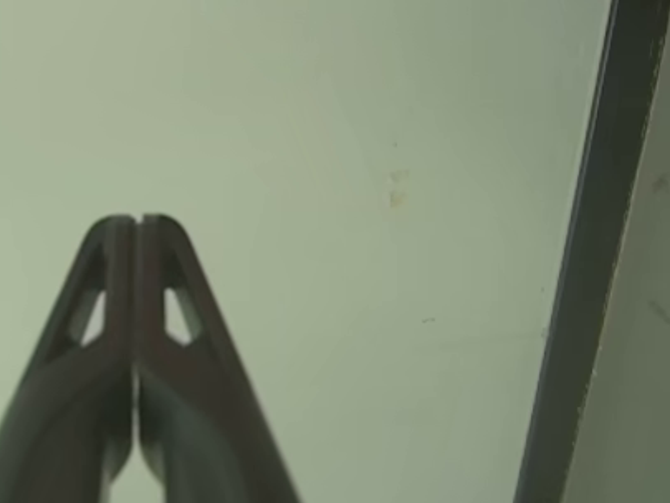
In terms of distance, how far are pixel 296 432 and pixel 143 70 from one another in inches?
14.87

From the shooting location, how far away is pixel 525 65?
0.665 m

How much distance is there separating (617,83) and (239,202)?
12.55 inches

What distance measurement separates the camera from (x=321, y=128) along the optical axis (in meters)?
0.634

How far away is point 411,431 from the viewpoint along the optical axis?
81.3 cm

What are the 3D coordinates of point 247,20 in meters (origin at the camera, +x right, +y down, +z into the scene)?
(-0.063, -0.167, 0.574)

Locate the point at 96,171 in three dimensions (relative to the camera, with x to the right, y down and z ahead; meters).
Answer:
(-0.180, -0.061, 0.591)

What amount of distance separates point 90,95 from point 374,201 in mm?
249

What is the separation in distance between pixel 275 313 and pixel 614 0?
36.2cm

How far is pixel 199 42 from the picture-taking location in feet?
1.870

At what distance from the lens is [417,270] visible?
28.59 inches

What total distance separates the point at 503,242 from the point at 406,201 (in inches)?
4.14

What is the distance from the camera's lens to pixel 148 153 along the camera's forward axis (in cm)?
59.8

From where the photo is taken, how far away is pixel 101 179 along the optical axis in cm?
59.5

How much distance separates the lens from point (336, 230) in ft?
2.236

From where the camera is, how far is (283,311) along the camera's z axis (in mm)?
704

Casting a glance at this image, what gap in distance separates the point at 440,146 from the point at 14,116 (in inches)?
13.26

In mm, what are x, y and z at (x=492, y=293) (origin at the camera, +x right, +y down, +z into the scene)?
(136, 36, 764)
